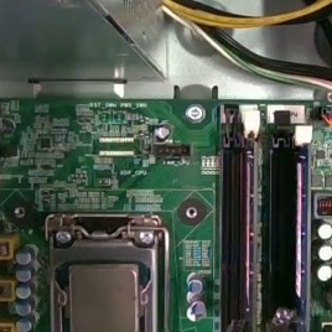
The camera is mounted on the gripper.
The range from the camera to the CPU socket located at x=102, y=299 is 21.7 cm.
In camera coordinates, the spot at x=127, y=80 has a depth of 21.6 cm.
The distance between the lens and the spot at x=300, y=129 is 19.1 cm.
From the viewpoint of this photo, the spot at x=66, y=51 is 14.4 cm away.
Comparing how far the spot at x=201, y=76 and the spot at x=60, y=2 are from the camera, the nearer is the spot at x=60, y=2.
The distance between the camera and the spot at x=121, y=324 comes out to 21.7 cm.
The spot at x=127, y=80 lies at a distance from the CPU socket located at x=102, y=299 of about 9.5 cm.
